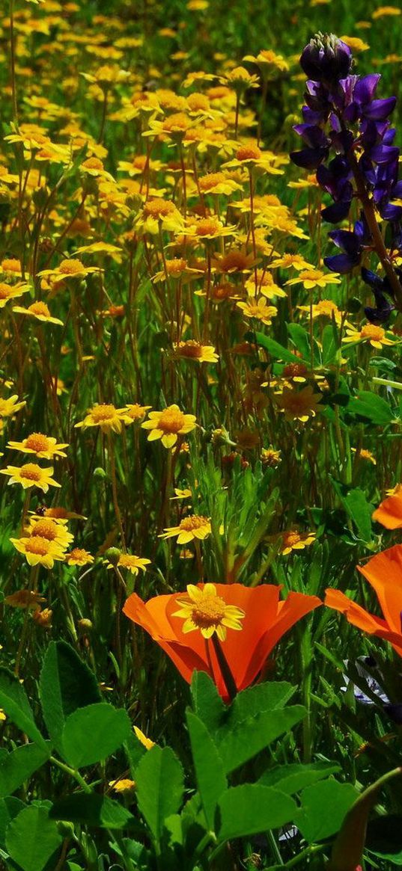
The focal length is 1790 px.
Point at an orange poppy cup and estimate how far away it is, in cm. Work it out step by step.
Pixel: (234, 643)
Edge pixels: (133, 622), (322, 602)
Span in the image = √((322 - 133)² + (622 - 602)²) = 190 px
True span ≈ 5.3 cm
Depth = focal length · true span / span in the image = 1790 · 5.3 / 190 = 49.9 cm
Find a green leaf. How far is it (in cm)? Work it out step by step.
Pixel: (64, 688)
Edge pixels: (59, 751), (68, 644)
Span in the image = √((68 - 59)² + (751 - 644)²) = 107 px
True span ≈ 2.9 cm
Depth = focal length · true span / span in the image = 1790 · 2.9 / 107 = 48.5 cm
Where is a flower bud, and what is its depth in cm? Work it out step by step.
Pixel: (326, 58)
Edge pixels: (301, 56), (352, 62)
Span in the image = √((352 - 301)² + (62 - 56)²) = 51 px
True span ≈ 1.6 cm
Depth = focal length · true span / span in the image = 1790 · 1.6 / 51 = 56.2 cm
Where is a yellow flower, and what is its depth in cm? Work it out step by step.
Pixel: (207, 612)
Edge pixels: (177, 599), (242, 627)
Span in the image = √((242 - 177)² + (627 - 599)²) = 71 px
True span ≈ 1.9 cm
Depth = focal length · true span / span in the image = 1790 · 1.9 / 71 = 47.9 cm
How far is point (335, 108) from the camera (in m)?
0.588
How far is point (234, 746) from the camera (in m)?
0.445
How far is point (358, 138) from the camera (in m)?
0.596
